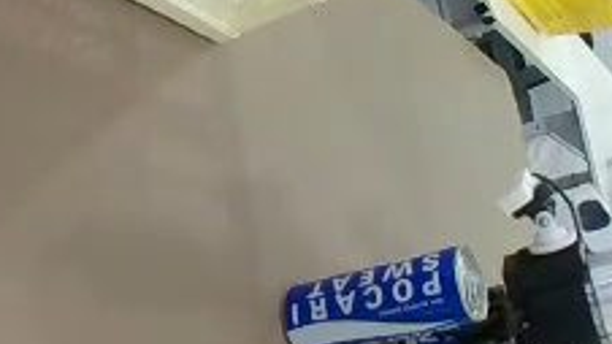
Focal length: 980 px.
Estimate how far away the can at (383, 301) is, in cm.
64.5
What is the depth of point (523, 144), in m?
1.352
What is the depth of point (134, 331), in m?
0.522
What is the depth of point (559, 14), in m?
1.643
